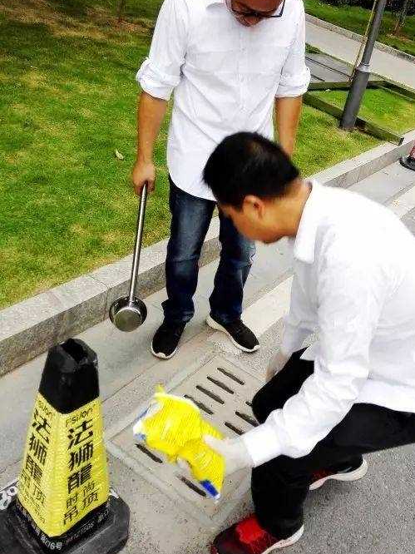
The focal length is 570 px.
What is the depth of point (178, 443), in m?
1.47
